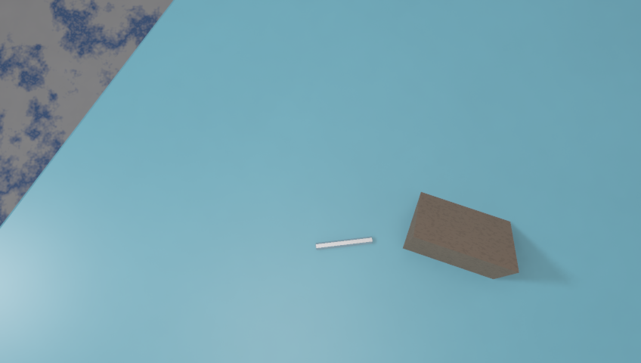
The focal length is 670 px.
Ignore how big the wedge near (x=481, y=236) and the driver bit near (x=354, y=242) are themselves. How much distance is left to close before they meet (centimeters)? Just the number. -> 2
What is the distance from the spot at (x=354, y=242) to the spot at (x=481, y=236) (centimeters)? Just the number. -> 8
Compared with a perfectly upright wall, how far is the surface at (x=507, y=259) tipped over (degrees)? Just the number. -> 32
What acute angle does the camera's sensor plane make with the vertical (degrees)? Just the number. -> 78
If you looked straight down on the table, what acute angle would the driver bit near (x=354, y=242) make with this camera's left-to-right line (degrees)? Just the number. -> 7
